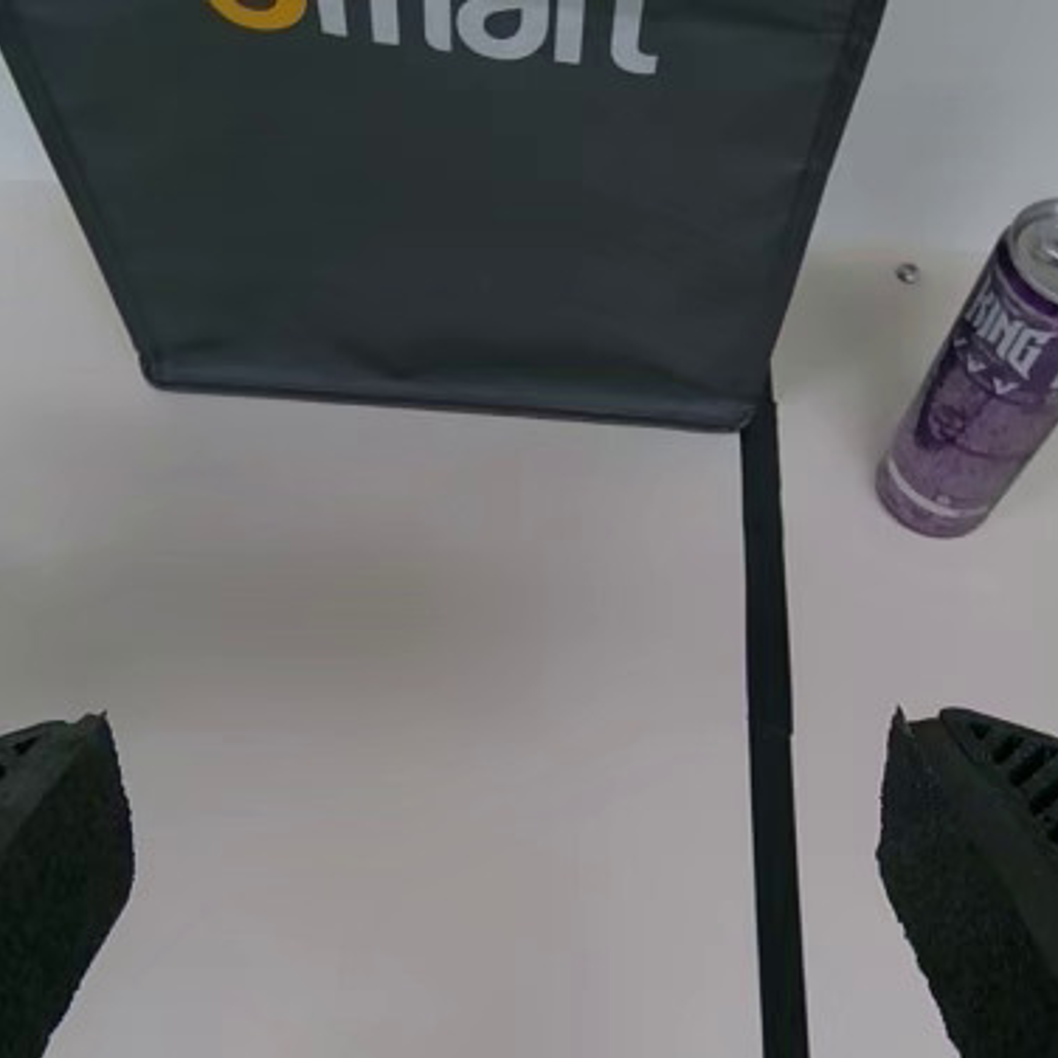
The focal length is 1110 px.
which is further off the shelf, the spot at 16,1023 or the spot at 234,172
the spot at 16,1023

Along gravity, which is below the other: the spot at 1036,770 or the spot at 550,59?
the spot at 550,59

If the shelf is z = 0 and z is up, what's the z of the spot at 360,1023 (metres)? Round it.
0.00 m

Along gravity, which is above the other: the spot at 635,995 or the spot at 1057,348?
the spot at 1057,348

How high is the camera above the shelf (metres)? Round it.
0.43 m

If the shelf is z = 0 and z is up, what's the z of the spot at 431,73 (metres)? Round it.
0.17 m

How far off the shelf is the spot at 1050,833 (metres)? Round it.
0.35 m

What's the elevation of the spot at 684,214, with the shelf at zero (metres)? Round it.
0.12 m

